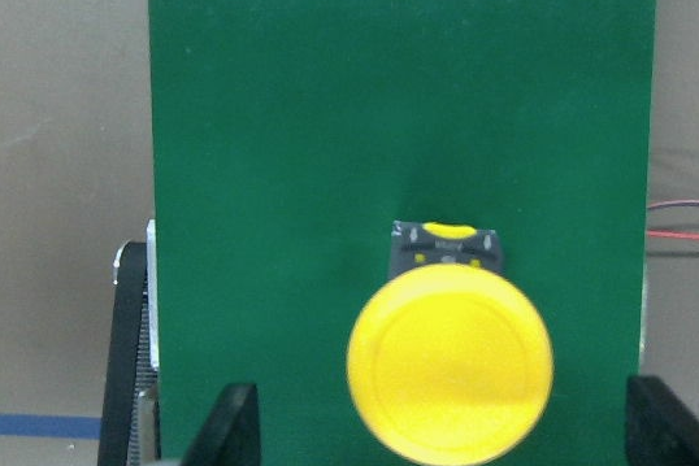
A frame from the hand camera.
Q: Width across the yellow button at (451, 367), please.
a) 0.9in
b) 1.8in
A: b
